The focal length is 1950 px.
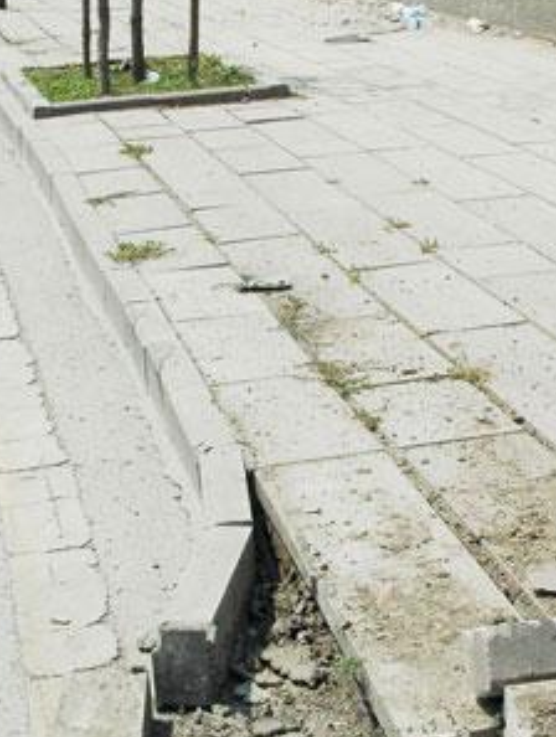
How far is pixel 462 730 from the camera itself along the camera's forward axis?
147 inches

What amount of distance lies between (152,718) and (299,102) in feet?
26.8

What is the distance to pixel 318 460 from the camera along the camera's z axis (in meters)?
5.37

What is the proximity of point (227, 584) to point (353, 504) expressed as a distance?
0.63 metres

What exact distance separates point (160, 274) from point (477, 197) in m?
1.92

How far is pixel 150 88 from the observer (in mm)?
12149

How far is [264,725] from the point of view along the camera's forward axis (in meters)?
4.17

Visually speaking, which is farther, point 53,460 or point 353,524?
point 53,460

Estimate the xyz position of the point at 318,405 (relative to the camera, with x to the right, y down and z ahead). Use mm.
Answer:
(124, 112, 5861)

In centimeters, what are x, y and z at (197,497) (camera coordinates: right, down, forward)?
(-23, 36, 550)

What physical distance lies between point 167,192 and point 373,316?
2586 millimetres

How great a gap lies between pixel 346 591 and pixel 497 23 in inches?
444

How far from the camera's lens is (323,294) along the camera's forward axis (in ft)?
23.7

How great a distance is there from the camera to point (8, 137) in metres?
12.1

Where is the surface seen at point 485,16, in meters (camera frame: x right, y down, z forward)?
(1.65, -2.81, 15.42)

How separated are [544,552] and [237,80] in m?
8.17

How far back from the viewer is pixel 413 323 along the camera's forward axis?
6762 millimetres

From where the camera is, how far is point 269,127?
36.2 feet

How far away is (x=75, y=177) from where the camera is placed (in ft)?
31.9
